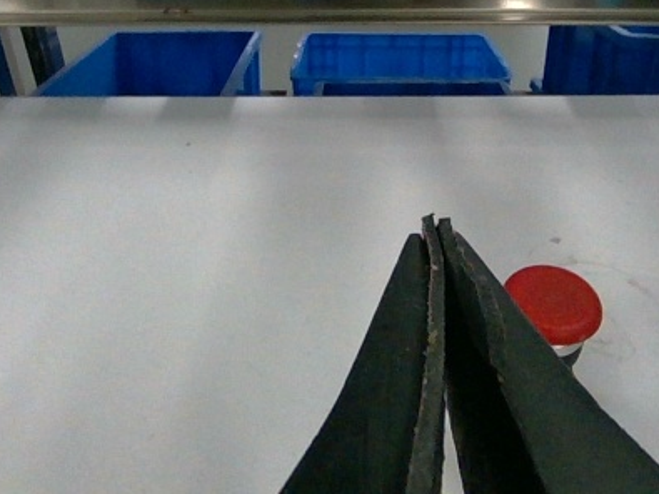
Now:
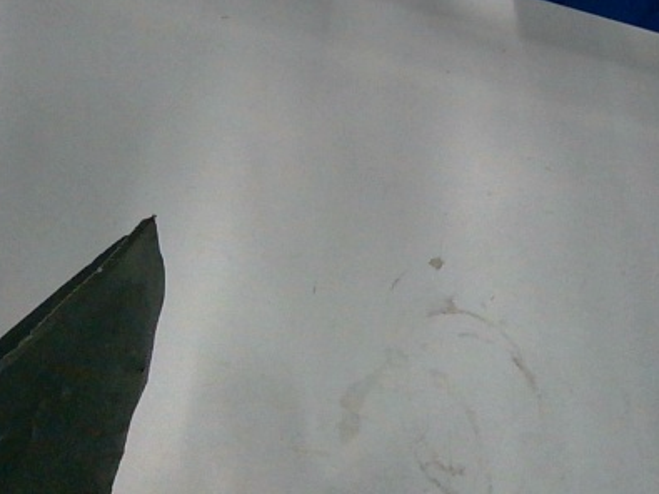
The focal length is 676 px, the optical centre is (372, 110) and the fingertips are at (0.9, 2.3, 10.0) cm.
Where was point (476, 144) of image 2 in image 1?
[563, 177]
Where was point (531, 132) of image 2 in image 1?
[601, 164]
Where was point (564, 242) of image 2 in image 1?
[645, 217]
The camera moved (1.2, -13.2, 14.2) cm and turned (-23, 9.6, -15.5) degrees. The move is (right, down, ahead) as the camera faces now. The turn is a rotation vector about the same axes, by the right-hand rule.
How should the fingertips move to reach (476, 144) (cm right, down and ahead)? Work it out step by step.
Same point in image 1: (563, 177)
Lens distortion: small
With the camera's turn undone = (563, 177) rotated by (23, -9.6, 15.5) degrees = (461, -62)
Parallax in y = -62 - 144 = -206 px
Pixels from centre = -62 - 110 = -172 px
Depth = (focal length * move down - pixels from centre * move ahead) / parallax = (676 * (-13.2) - (-172) * 14.2) / (-206) = (-8923.2 - (-2442.4)) / (-206) = -6480.8 / (-206) = 31.5 cm
Right of the camera = (x - centre x) * depth / focal length = (476 - 372) * 31.5 / 676 = 4.8 cm
Down from the camera = (y - centre y) * depth / focal length = (144 - 110) * 31.5 / 676 = 1.6 cm
From the fingertips = (right, down, depth) - fingertips = (4.8, 1.6, 31.5) - (0.9, 2.3, 10.0) = (3.9, -0.7, 21.5) cm
If I closed now, would that point be between the fingertips? no
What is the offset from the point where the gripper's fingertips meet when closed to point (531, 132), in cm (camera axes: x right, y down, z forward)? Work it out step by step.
Same point in image 1: (601, 164)
Lens distortion: small
With the camera's turn undone = (601, 164) rotated by (23, -9.6, 15.5) degrees = (500, -64)
Parallax in y = -64 - 132 = -196 px
Pixels from centre = -64 - 110 = -174 px
Depth = (focal length * move down - pixels from centre * move ahead) / parallax = (676 * (-13.2) - (-174) * 14.2) / (-196) = (-8923.2 - (-2470.8)) / (-196) = -6452.4 / (-196) = 32.9 cm
Right of the camera = (x - centre x) * depth / focal length = (531 - 372) * 32.9 / 676 = 7.7 cm
Down from the camera = (y - centre y) * depth / focal length = (132 - 110) * 32.9 / 676 = 1.1 cm
From the fingertips = (right, down, depth) - fingertips = (7.7, 1.1, 32.9) - (0.9, 2.3, 10.0) = (6.8, -1.2, 22.9) cm
If I closed now, would that point be between the fingertips? no
